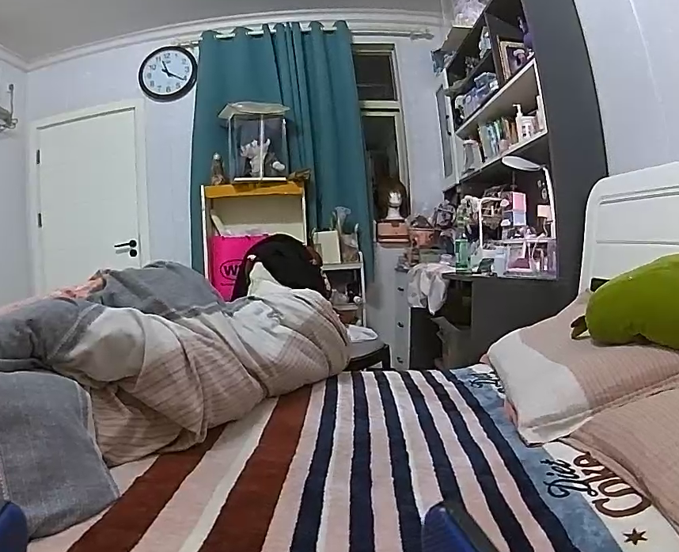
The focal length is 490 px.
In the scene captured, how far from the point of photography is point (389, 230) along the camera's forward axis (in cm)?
313.1

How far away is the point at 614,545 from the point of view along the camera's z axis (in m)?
0.484

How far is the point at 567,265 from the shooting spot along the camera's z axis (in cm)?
158.7

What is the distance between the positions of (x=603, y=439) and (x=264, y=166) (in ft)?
8.238

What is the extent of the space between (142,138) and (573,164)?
2.686 m

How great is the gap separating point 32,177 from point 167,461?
3.226m

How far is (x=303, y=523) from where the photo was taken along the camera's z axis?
570 mm

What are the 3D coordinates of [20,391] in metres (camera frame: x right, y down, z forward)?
(-0.435, 0.149, 0.549)

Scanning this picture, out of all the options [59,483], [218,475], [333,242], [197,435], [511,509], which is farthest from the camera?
[333,242]

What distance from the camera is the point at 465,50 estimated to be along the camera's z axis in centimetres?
239.5

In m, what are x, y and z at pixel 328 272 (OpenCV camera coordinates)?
(-0.069, -0.019, 2.966)

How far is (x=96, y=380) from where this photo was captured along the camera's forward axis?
0.737m

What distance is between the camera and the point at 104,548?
453mm

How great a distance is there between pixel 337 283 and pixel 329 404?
6.216ft

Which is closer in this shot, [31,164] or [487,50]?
[487,50]

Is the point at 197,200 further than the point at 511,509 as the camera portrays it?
Yes

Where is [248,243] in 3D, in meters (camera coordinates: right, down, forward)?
(-0.527, -0.193, 2.808)

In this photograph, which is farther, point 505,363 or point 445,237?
point 445,237

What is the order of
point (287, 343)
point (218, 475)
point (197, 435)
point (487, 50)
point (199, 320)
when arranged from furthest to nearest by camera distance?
point (487, 50)
point (287, 343)
point (199, 320)
point (197, 435)
point (218, 475)

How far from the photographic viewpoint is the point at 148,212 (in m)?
3.100

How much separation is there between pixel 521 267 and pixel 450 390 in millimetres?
761

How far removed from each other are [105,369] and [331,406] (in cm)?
54.4

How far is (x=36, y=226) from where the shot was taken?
10.081 ft
